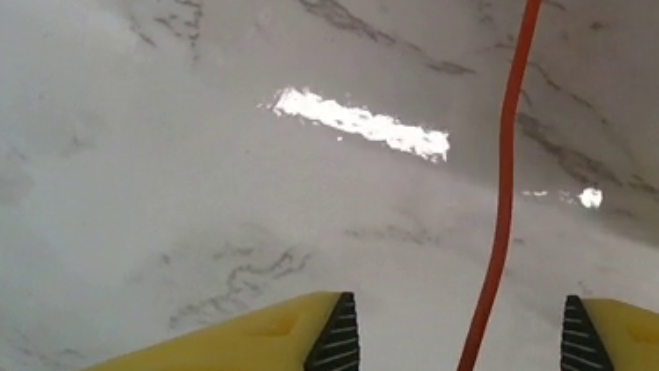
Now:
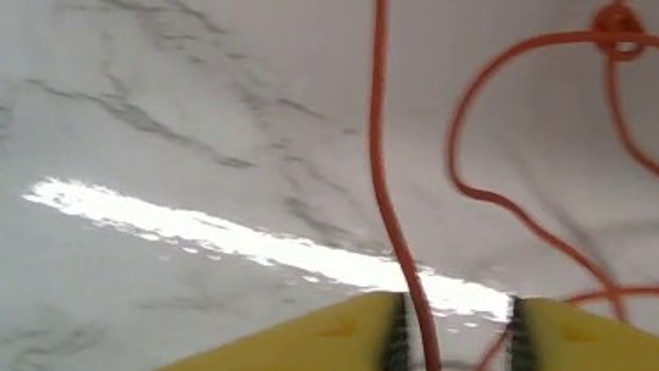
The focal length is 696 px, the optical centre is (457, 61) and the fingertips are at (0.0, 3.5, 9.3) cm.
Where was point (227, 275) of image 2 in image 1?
[443, 206]
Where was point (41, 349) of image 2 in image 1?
[252, 268]
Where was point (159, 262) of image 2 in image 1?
[366, 186]
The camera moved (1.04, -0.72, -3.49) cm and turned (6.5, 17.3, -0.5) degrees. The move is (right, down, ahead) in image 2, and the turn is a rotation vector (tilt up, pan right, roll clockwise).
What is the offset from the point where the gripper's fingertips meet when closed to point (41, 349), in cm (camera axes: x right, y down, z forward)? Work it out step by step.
Same point in image 1: (252, 268)
Lens distortion: small
With the camera's turn undone = (252, 268) rotated by (-6.5, -17.3, 0.5) degrees = (-27, 396)
Shift in x = -27 - 41 = -68 px
Pixels from centre = -27 - 457 = -484 px
Depth = (focal length * move right - pixels from centre * move ahead) / shift = (696 * 1.04 - (-484) * (-3.49)) / (-68) = (723.84 - 1689.16) / (-68) = -965.32 / (-68) = 14.2 cm
Right of the camera = (x - centre x) * depth / focal length = (41 - 457) * 14.2 / 696 = -8.5 cm
Down from the camera = (y - centre y) * depth / focal length = (349 - 61) * 14.2 / 696 = 5.9 cm
From the fingertips = (right, down, depth) - fingertips = (-8.5, 5.9, 14.2) - (0.0, 3.5, 9.3) = (-8.5, 2.4, 4.9) cm
Between the fingers? no
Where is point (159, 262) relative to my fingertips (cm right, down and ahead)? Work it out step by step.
Same point in image 1: (366, 186)
Lens distortion: small
With the camera's turn undone = (366, 186) rotated by (-6.5, -17.3, 0.5) degrees = (128, 284)
Shift in x = 128 - 159 = -31 px
Pixels from centre = 128 - 457 = -329 px
Depth = (focal length * move right - pixels from centre * move ahead) / shift = (696 * 1.04 - (-329) * (-3.49)) / (-31) = (723.84 - 1148.21) / (-31) = -424.37 / (-31) = 13.7 cm
Right of the camera = (x - centre x) * depth / focal length = (159 - 457) * 13.7 / 696 = -5.9 cm
Down from the camera = (y - centre y) * depth / focal length = (262 - 61) * 13.7 / 696 = 4.0 cm
From the fingertips = (right, down, depth) - fingertips = (-5.9, 4.0, 13.7) - (0.0, 3.5, 9.3) = (-5.9, 0.5, 4.4) cm
Between the fingers? no
